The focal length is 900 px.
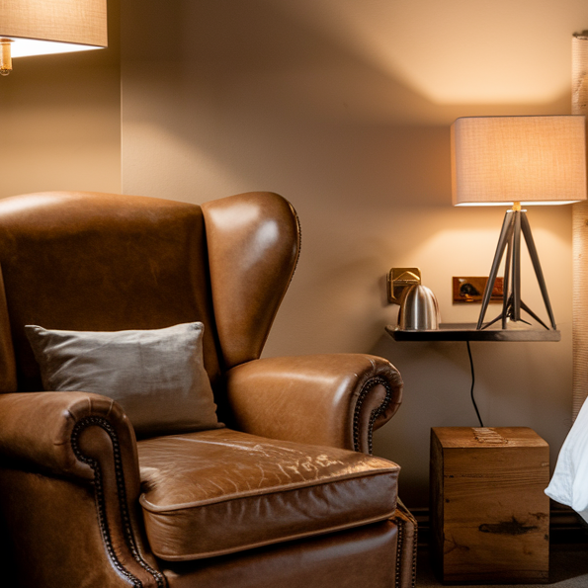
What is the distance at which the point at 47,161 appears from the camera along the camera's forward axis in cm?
286

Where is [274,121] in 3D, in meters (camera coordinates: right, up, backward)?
(-0.06, 0.56, -2.87)

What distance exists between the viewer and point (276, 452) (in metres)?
1.97

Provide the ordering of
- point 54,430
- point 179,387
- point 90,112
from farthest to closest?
point 90,112, point 179,387, point 54,430

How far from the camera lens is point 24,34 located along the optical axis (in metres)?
2.21

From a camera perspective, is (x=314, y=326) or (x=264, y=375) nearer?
(x=264, y=375)

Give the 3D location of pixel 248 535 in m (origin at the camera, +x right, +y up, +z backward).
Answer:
(-0.09, -0.47, -1.77)

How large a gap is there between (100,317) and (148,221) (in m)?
0.32

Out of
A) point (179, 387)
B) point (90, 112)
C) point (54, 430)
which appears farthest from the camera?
point (90, 112)

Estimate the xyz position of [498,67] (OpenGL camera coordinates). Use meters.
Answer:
(0.67, 0.74, -2.90)

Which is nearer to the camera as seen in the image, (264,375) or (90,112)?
(264,375)

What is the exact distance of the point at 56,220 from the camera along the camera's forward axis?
2381 mm

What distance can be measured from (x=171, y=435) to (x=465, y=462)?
849 millimetres

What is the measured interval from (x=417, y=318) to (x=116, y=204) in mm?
955

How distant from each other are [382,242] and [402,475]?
2.53 feet

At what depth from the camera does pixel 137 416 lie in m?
2.18

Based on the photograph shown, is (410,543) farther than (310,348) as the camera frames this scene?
No

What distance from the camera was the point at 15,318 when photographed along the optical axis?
2.27m

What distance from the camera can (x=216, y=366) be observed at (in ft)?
8.24

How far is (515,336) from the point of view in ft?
8.72

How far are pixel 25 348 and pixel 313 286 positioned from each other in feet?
3.25

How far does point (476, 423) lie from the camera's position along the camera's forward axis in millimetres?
2974

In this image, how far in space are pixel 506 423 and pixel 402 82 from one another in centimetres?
118
